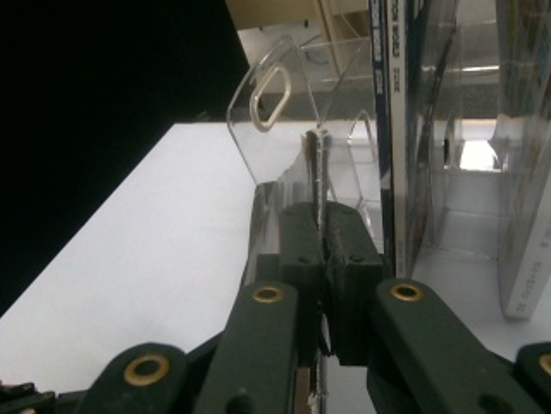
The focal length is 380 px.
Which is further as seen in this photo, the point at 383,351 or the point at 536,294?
the point at 536,294

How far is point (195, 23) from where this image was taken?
1.408 meters

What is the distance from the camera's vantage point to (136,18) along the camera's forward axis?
1434 millimetres

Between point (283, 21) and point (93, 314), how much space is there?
1620 mm

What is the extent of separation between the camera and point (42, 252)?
1266mm

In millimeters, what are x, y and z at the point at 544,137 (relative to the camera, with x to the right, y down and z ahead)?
(127, -33, 173)

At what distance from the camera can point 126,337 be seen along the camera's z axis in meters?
0.373

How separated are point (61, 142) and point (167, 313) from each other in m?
1.142

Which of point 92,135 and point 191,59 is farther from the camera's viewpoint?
point 191,59

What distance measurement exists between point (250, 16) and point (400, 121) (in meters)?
1.794

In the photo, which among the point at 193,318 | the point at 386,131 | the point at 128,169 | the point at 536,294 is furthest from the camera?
the point at 128,169

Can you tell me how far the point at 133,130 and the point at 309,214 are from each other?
5.101 feet

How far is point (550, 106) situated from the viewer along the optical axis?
0.549 feet

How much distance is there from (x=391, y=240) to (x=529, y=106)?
4.39 inches

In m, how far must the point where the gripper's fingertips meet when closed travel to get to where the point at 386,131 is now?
0.094

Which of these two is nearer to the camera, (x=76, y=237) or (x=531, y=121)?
(x=531, y=121)

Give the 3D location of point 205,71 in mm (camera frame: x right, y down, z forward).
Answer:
(-290, -563, 1564)

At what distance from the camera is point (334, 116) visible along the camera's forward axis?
30.3 cm

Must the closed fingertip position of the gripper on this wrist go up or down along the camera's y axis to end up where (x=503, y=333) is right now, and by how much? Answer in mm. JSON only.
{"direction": "down", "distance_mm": 81}

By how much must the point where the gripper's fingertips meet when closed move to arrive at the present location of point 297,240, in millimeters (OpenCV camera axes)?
(-6, 1, -24)

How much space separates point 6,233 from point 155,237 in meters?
0.981

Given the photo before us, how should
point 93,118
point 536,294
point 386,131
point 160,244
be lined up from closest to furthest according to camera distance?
point 386,131, point 536,294, point 160,244, point 93,118

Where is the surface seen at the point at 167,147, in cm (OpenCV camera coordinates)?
(-17.4, -9.6, 61.0)

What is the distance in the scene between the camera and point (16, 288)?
47.47 inches

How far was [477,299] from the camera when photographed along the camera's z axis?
0.905 feet

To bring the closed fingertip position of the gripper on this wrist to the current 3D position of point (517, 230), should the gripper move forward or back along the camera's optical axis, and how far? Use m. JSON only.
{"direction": "forward", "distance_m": 0.112}

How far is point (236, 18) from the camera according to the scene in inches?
70.31
